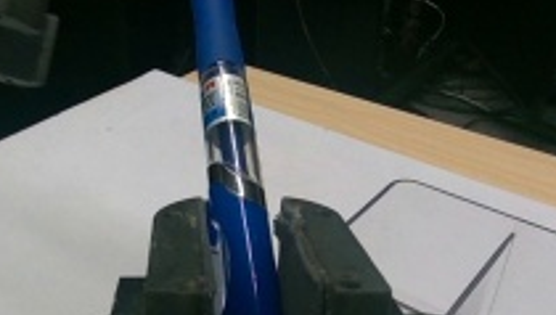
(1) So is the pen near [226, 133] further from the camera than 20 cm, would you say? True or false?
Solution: false
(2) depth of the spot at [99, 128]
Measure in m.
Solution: 0.471 m
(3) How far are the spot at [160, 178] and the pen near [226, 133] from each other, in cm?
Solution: 30.5 cm
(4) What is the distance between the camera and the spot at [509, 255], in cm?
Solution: 20.4 cm
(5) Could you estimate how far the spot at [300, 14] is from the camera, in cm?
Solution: 153.2 cm
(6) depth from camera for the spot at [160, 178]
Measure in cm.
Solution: 40.7 cm
